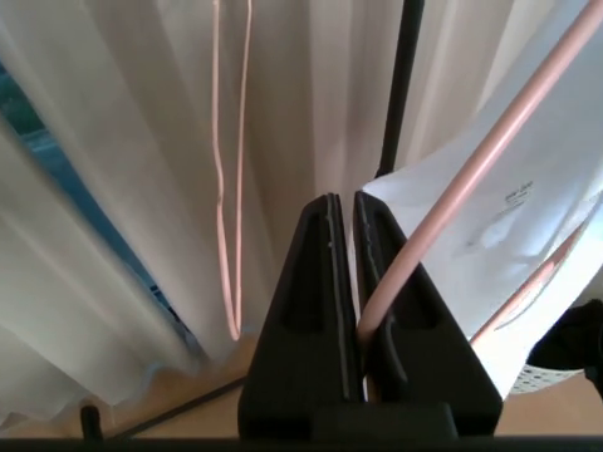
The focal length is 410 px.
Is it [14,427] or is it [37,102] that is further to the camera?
[14,427]

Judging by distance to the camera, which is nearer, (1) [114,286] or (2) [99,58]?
(2) [99,58]

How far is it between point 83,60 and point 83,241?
0.322 m

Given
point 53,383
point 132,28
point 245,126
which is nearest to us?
point 132,28

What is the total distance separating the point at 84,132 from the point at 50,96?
0.209 ft

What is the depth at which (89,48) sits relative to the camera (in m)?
0.481

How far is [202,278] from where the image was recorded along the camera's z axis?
95.2cm

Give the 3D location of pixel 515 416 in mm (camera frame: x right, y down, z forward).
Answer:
(624, 556, 1160)

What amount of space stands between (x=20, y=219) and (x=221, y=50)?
400 mm

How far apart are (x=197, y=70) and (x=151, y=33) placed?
7.4cm

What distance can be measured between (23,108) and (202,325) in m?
0.711

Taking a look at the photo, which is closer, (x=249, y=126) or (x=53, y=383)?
(x=249, y=126)

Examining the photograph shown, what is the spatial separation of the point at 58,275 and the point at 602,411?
1.458m

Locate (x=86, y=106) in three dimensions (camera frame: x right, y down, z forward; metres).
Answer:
(-0.272, -0.152, 0.521)

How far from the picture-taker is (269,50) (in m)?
0.568

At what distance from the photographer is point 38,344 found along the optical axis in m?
0.843

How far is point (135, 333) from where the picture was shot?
1020 millimetres

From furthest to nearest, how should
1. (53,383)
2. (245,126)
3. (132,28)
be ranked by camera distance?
(53,383) → (245,126) → (132,28)

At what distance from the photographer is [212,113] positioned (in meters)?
0.609

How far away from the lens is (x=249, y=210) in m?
0.808

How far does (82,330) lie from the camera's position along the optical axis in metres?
0.919

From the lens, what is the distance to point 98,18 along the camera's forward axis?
1.528ft

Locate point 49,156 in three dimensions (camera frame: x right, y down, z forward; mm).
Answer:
(-337, -93, 553)
